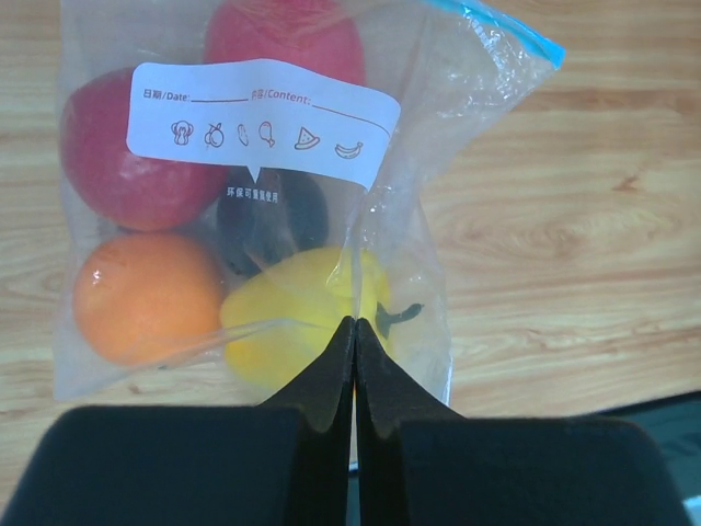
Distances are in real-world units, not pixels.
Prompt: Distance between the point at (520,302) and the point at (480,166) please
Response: 11.4 cm

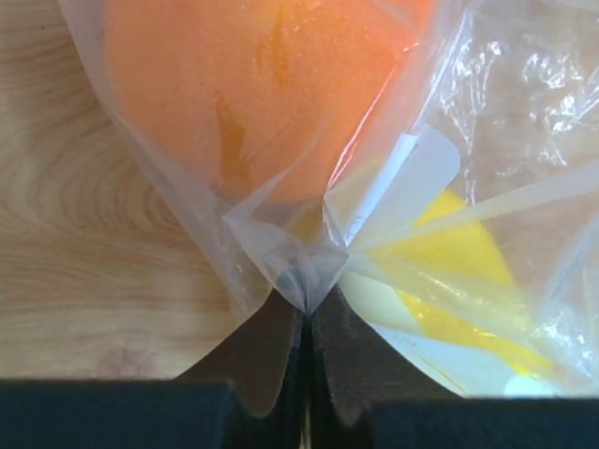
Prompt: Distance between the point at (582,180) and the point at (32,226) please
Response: 22.2 cm

